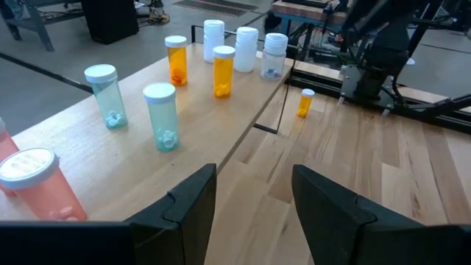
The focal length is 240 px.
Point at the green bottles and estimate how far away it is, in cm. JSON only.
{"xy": [111, 100], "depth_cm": 23.4}
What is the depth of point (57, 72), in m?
2.342
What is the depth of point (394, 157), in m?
0.462
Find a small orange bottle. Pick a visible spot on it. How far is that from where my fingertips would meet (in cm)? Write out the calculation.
Where the fingertips would meet: at (259, 176), depth ≈ 11.0 cm
Small orange bottle: at (305, 102), depth ≈ 53.0 cm
Ahead = object depth - fingertip depth = 53.0 - 11.0 = 42.0 cm
Right of the fingertips ≈ 14.3 cm
Down from the fingertips ≈ -9.0 cm
Total distance = √(ahead² + right² + down²) = √(42.0² + 14.3² + (-9.0)²) = 45.3 cm
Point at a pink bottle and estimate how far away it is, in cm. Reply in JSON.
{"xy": [37, 183], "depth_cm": 12.6}
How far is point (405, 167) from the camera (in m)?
0.444
